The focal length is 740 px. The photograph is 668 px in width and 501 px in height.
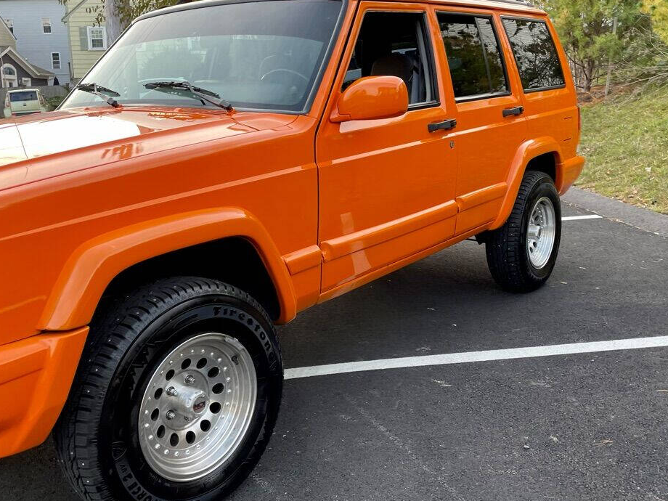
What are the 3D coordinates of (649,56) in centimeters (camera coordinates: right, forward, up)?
(651, 1496, 400)

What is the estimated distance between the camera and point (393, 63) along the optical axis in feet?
12.6

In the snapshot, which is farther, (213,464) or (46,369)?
(213,464)

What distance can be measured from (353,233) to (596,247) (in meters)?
3.83

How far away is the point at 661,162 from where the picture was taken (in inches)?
375

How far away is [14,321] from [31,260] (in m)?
0.19

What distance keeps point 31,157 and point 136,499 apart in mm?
1207

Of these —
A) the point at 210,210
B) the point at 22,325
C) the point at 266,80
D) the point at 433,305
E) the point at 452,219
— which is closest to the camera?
the point at 22,325

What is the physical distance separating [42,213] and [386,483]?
1664 mm

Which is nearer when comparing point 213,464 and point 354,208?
point 213,464

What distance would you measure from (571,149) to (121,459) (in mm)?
4146

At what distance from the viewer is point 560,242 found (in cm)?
651

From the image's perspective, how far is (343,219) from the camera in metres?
3.34

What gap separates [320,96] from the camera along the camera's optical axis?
125 inches

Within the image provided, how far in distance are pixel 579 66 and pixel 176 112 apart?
14.8m

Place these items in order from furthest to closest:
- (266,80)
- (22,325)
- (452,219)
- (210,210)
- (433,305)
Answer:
(433,305) > (452,219) > (266,80) > (210,210) > (22,325)

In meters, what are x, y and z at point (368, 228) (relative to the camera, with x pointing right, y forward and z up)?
(0.16, 3.50, 0.11)

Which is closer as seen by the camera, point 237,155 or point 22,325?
point 22,325

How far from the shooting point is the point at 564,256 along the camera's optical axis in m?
6.23

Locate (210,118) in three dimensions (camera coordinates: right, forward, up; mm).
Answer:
(-519, 3096, 554)

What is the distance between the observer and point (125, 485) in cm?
251

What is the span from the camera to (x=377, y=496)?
2884 millimetres

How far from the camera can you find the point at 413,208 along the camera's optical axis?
378 cm
